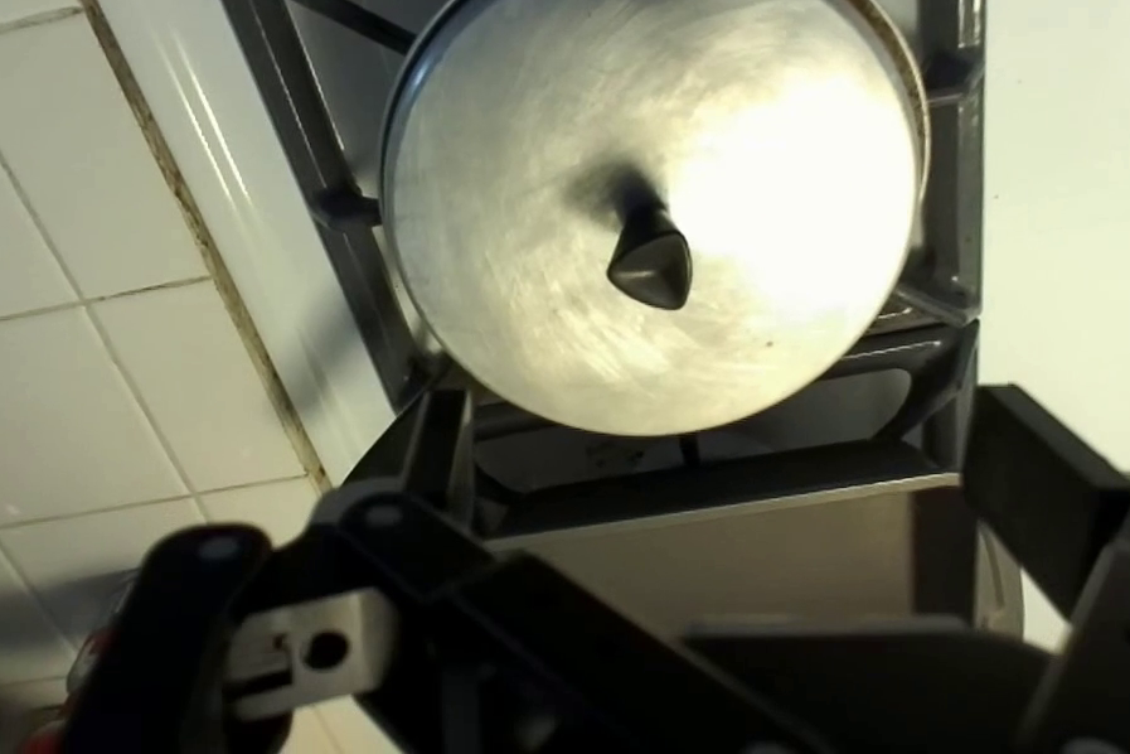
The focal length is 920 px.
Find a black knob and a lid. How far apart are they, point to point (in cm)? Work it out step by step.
Black knob: at (648, 270), depth ≈ 23.1 cm
Lid: at (653, 153), depth ≈ 24.8 cm
Difference across the image ≈ 3.2 cm
Depth difference = 24.8 − 23.1 = 1.7 cm
Distance = √(difference across the image² + depth difference²) = √(3.2² + 1.7²) = 3.6 cm
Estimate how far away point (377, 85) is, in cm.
35.2
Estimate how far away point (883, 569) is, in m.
0.44
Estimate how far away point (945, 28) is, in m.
0.33
